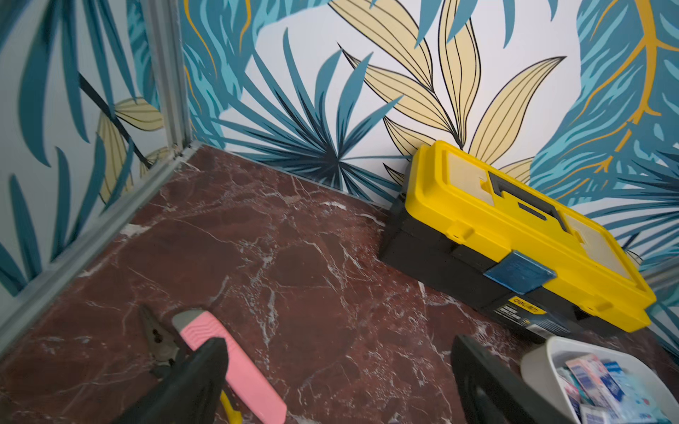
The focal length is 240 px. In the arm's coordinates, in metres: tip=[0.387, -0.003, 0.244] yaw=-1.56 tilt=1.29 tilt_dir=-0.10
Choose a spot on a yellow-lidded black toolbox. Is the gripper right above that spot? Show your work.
Yellow-lidded black toolbox: at (479, 236)
Where the gripper would land: (259, 422)
Offset right in the picture ≈ 0.226 m
Offset up in the picture ≈ 0.172 m
Picture right, in the arm's axes = (cos(yaw), sin(yaw)) = (cos(-1.56), sin(-1.56)) = (0.011, -1.000)
Picture up, in the arm's axes = (-sin(yaw), cos(yaw)) = (1.000, 0.011)
Move = offset right × picture right + offset up × picture up = 0.226 × (0.011, -1.000) + 0.172 × (1.000, 0.011) = (0.174, -0.224) m
Target = tip + move = (0.387, -0.003) + (0.174, -0.224) = (0.561, -0.227) m
Distance to move = √(0.174² + (-0.224)²) = 0.284 m
Lined up (within 0.02 m)? 0.284 ≥ 0.02, so no
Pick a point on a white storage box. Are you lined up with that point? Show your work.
White storage box: at (541, 363)
Where the gripper would land: (259, 422)
Offset right in the picture ≈ 0.381 m
Offset up in the picture ≈ 0.070 m
Picture right, in the arm's axes = (cos(yaw), sin(yaw)) = (cos(-1.56), sin(-1.56)) = (0.011, -1.000)
Picture up, in the arm's axes = (-sin(yaw), cos(yaw)) = (1.000, 0.011)
Move = offset right × picture right + offset up × picture up = 0.381 × (0.011, -1.000) + 0.070 × (1.000, 0.011) = (0.074, -0.380) m
Target = tip + move = (0.387, -0.003) + (0.074, -0.380) = (0.461, -0.383) m
Distance to move = √(0.074² + (-0.380)²) = 0.387 m
Lined up (within 0.02 m)? 0.387 ≥ 0.02, so no
